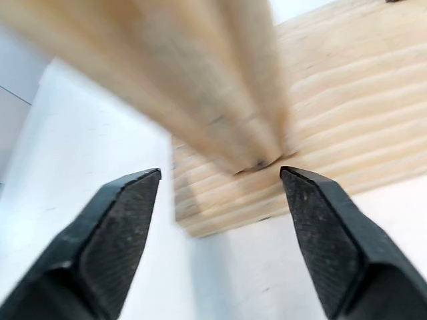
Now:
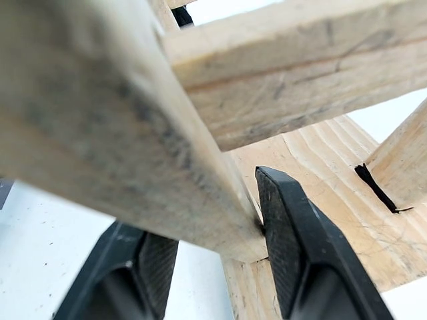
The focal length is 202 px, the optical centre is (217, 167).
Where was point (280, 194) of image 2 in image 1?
on the gripper
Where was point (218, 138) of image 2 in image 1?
moved
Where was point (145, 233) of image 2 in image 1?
on the gripper
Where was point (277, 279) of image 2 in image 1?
on the gripper
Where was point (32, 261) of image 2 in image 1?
out of view
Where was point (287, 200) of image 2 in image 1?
on the gripper
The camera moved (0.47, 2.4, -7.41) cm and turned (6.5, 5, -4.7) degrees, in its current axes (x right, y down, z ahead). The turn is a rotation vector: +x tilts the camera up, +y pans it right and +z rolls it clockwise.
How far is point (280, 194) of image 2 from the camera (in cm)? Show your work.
Match in image 1: it moves with the camera, so can't triangulate
Depth by eye ~ 6.7 cm
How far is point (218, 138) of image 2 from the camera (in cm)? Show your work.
Match in image 1: it moved, so can't triangulate
Depth by eye ~ 5.5 cm
